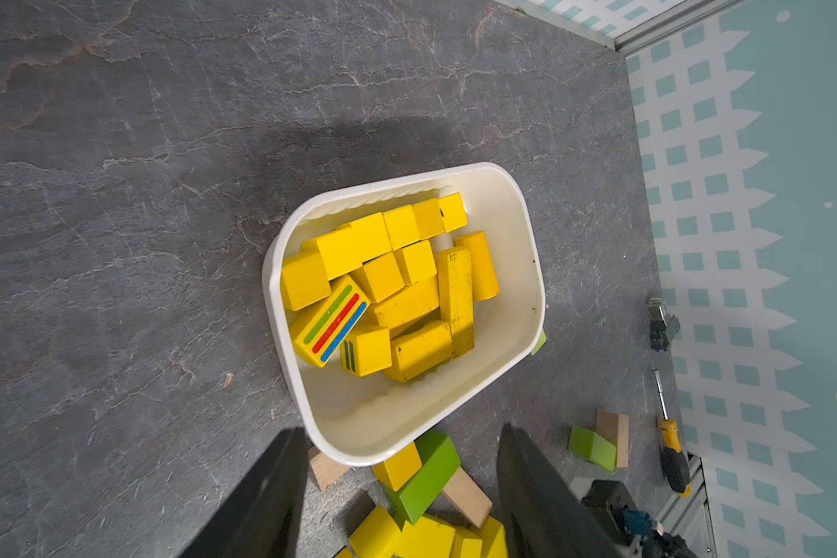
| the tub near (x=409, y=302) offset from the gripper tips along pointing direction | 19.8 cm |
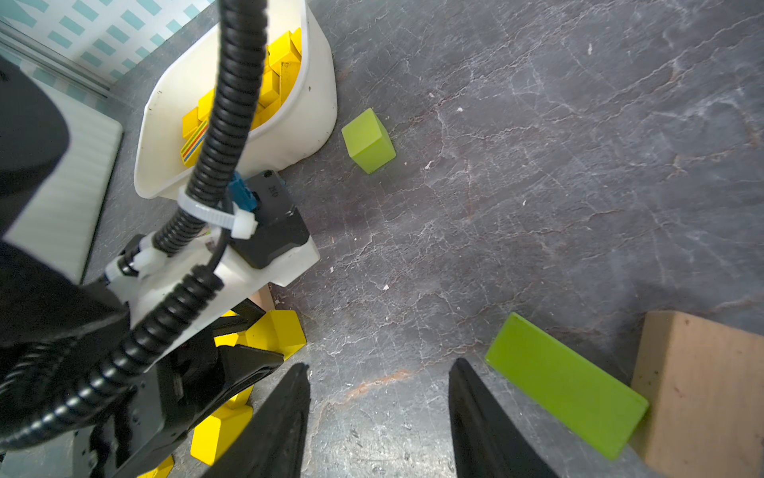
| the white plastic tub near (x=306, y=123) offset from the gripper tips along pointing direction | 18.1 cm |
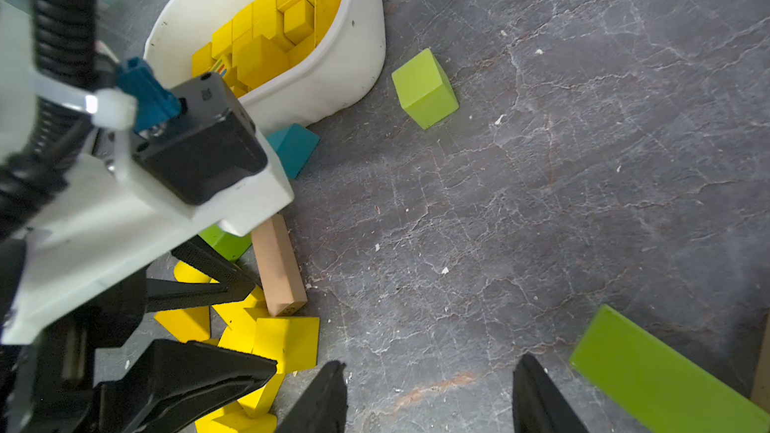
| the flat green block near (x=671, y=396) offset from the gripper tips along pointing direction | 1.8 cm |
